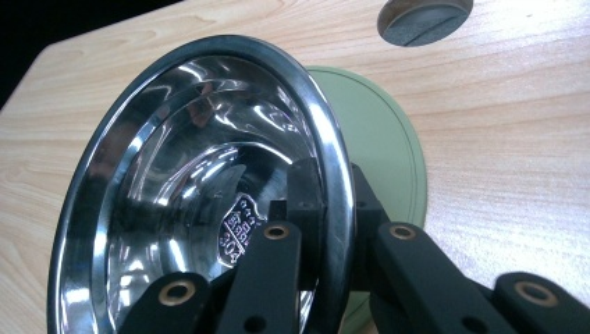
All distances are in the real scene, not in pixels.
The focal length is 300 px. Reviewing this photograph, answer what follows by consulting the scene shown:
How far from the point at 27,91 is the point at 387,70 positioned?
1.632ft

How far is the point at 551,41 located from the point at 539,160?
0.058m

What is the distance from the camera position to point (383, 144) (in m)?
0.143

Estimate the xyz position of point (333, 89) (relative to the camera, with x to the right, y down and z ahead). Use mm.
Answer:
(22, -43, 171)

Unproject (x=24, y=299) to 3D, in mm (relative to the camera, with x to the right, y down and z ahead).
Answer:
(-199, 98, 222)

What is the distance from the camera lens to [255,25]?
0.239 metres

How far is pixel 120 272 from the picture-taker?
0.124 meters

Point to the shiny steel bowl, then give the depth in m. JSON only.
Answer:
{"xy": [188, 173], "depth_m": 0.144}

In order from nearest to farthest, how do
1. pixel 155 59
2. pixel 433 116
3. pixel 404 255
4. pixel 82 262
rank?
pixel 404 255 < pixel 82 262 < pixel 433 116 < pixel 155 59

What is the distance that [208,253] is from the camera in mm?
130

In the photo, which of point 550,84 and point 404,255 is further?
point 550,84

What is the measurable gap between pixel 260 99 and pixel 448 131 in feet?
0.279

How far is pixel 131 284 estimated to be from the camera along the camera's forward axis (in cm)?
12.4

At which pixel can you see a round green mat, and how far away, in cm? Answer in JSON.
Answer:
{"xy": [383, 139], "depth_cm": 14.4}

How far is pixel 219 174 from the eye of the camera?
0.140 meters

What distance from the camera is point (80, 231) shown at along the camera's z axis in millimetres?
118

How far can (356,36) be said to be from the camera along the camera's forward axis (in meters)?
0.184

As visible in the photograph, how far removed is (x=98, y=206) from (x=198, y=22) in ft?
0.714

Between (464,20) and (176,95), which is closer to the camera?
(176,95)
